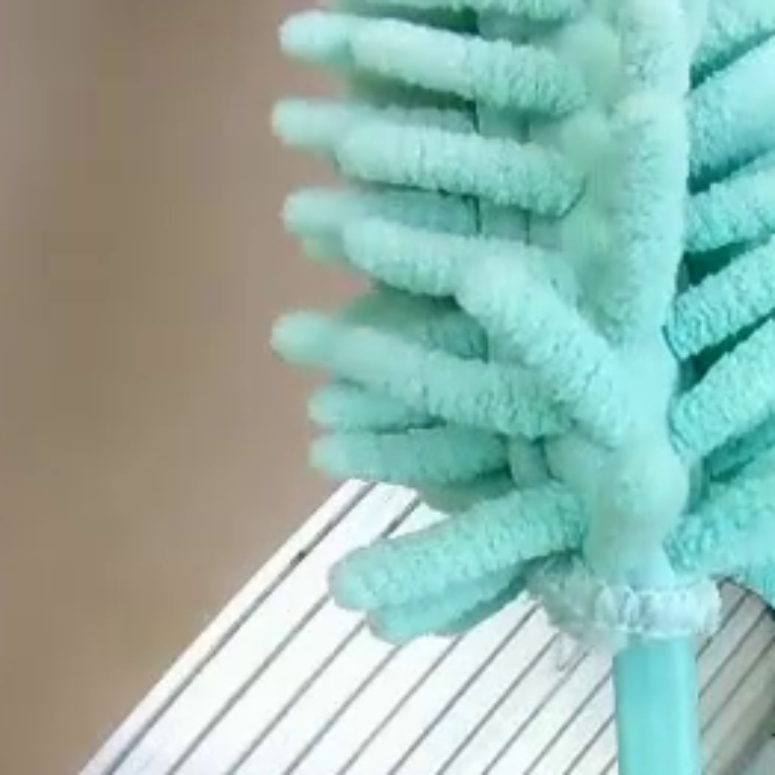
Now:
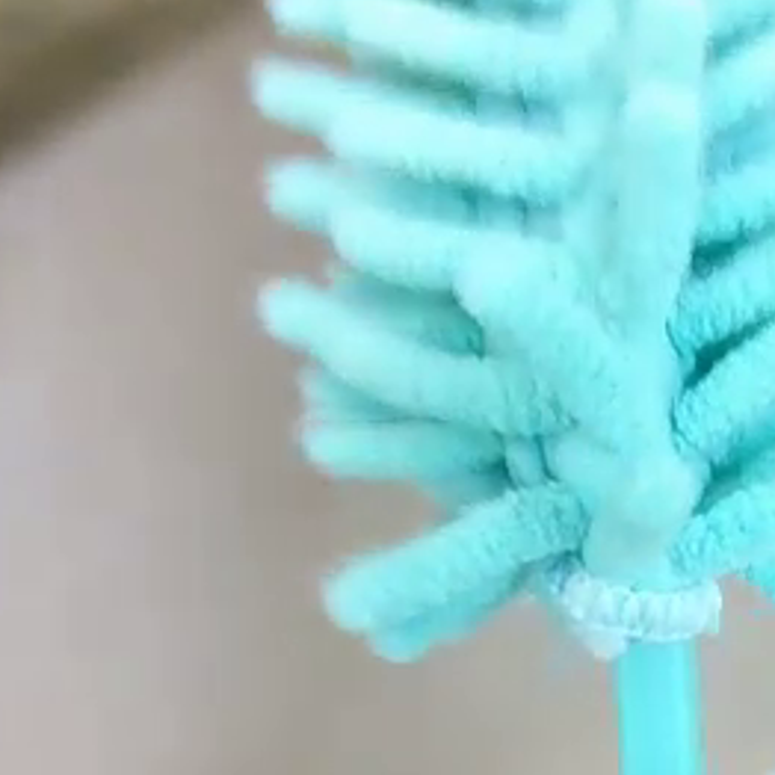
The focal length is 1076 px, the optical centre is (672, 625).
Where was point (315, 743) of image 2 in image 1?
[33, 284]
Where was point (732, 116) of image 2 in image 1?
moved
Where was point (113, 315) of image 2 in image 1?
out of view
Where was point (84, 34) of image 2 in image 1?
out of view
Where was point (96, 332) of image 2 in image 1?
out of view
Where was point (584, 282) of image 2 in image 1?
moved
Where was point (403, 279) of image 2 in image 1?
on the gripper
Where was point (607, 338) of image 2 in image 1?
moved
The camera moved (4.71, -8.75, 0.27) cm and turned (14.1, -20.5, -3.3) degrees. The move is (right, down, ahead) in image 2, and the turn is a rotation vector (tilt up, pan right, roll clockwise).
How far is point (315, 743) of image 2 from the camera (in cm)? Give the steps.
Same point in image 1: (33, 284)
Lens distortion: too large to triangulate
Depth by eye: about 40.4 cm
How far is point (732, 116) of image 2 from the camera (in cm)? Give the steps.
Same point in image 1: it moved, so can't triangulate
Depth by eye: about 10.1 cm
